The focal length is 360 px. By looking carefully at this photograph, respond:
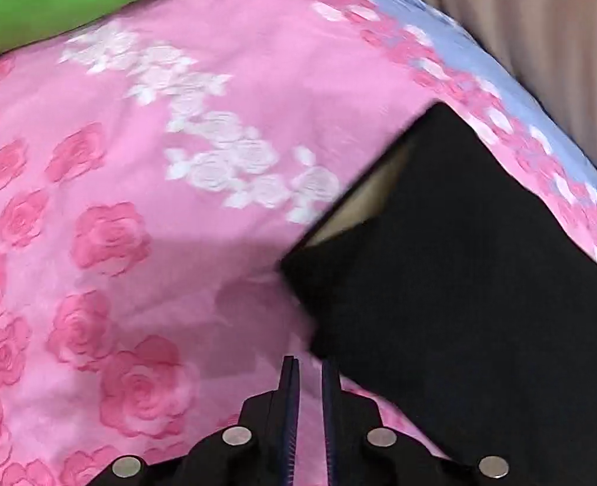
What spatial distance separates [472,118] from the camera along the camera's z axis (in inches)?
12.19

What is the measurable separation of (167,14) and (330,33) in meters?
0.146

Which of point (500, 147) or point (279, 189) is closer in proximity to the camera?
point (279, 189)

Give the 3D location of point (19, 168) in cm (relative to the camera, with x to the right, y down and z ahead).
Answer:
(-14.9, -4.4, 14.9)

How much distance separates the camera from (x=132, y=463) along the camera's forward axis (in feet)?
0.194

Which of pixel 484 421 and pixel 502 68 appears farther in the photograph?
pixel 502 68

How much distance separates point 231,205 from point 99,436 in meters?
0.121

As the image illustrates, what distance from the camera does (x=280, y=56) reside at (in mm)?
251

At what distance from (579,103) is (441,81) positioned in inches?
8.93

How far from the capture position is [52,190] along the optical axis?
15.0 centimetres

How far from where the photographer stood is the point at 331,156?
8.44 inches

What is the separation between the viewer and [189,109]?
0.198 metres

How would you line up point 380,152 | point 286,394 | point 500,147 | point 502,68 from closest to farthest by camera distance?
point 286,394 < point 380,152 < point 500,147 < point 502,68

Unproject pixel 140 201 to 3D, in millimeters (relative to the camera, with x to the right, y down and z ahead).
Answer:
(-76, -21, 161)

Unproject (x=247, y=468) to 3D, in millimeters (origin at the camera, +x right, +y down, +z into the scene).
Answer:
(-11, 47, 65)

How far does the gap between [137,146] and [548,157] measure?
41.1 centimetres

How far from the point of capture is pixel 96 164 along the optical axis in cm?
16.3

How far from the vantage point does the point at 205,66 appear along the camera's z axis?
0.725ft

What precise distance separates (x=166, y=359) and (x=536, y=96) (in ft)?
1.768

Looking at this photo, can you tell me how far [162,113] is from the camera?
191mm

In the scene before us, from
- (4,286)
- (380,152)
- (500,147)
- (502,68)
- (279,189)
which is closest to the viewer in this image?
(4,286)

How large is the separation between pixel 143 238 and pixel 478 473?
0.152 metres
